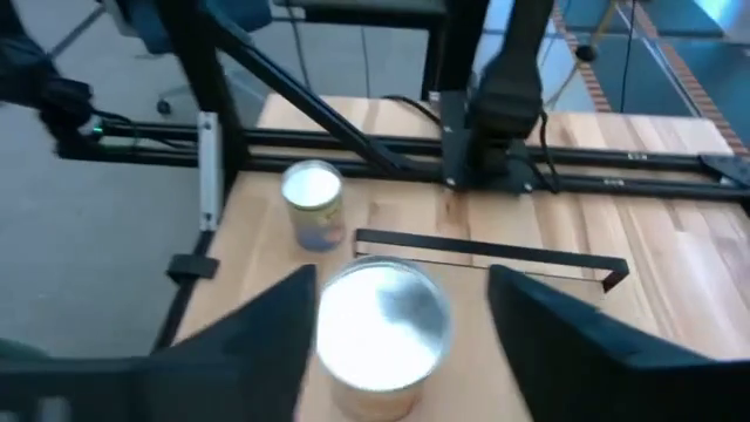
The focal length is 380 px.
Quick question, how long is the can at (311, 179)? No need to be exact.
112 millimetres.
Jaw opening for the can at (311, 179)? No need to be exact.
60 millimetres.
